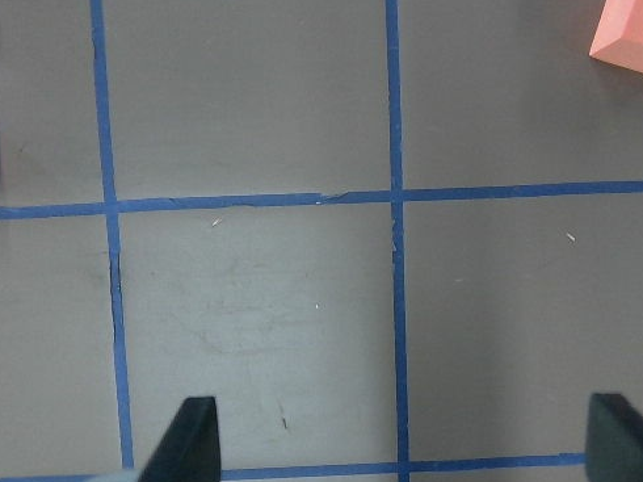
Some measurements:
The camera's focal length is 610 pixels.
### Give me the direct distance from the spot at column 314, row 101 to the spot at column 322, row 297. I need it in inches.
6

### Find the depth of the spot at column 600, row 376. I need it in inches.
20

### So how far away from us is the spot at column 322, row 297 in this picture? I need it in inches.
21

